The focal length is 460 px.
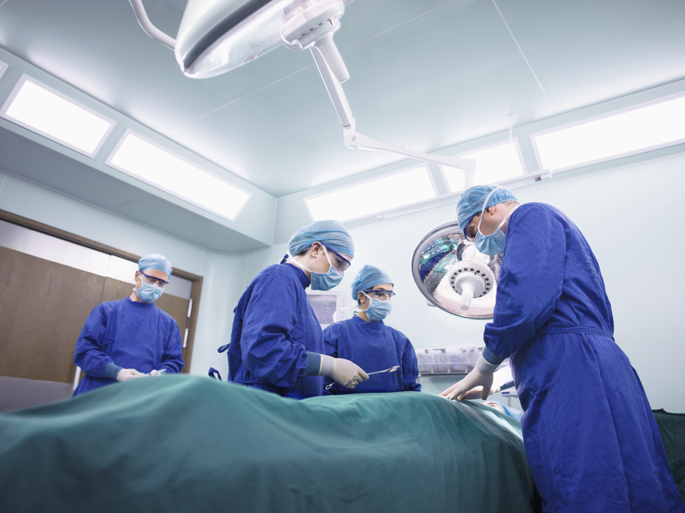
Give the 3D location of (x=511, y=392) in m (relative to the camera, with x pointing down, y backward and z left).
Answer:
(0.90, -3.02, -1.12)

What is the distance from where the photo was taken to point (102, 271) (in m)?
4.01

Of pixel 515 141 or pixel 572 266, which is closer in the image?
pixel 572 266

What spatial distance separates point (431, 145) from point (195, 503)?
3531 millimetres

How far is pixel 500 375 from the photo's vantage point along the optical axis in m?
1.93

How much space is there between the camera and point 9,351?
3.41 m

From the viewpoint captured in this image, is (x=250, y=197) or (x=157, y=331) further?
(x=250, y=197)

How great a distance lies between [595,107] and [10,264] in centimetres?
437

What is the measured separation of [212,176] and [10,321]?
188 centimetres

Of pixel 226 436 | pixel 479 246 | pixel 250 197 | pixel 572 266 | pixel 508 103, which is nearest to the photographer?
pixel 226 436

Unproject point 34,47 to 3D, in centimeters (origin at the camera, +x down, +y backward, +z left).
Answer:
(-133, -301, 195)

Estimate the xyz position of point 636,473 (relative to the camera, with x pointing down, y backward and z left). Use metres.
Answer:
(0.52, -1.08, -0.70)

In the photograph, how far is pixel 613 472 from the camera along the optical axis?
1.06 meters

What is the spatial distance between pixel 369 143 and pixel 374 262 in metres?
1.77

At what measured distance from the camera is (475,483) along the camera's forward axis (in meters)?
1.22

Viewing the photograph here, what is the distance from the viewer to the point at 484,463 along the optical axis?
1304 millimetres

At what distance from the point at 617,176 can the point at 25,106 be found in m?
4.15

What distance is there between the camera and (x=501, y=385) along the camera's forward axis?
193cm

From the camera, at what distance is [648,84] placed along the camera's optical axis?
3.01 meters

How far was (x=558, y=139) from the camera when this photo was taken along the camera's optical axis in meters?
3.42

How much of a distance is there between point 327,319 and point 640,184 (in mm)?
2589

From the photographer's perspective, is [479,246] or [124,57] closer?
[479,246]

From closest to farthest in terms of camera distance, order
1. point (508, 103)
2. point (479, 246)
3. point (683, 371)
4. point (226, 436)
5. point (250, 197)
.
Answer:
1. point (226, 436)
2. point (479, 246)
3. point (683, 371)
4. point (508, 103)
5. point (250, 197)
